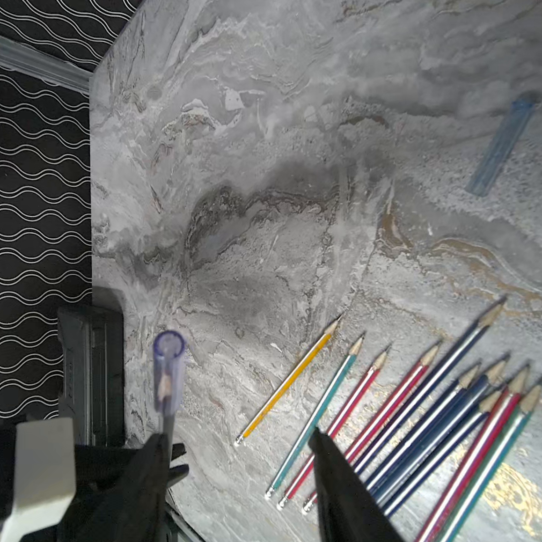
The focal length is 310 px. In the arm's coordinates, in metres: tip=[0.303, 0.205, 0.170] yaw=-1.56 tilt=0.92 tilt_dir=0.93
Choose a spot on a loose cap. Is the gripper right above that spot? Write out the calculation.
Loose cap: pixel (501, 143)
Where the gripper would land: (422, 366)
Offset right in the picture ≈ 0.043 m
Offset up in the picture ≈ 0.125 m
Picture right, in the arm's axes = (cos(yaw), sin(yaw)) = (cos(-1.56), sin(-1.56)) = (0.011, -1.000)
Picture up, in the arm's axes = (-sin(yaw), cos(yaw)) = (1.000, 0.011)
Move = offset right × picture right + offset up × picture up = 0.043 × (0.011, -1.000) + 0.125 × (1.000, 0.011) = (0.125, -0.042) m
Target = tip + move = (0.303, 0.205) + (0.125, -0.042) = (0.428, 0.163) m
Length of the move = √(0.125² + (-0.042)²) = 0.132 m
Lined up (within 0.02 m)? 0.132 ≥ 0.02, so no
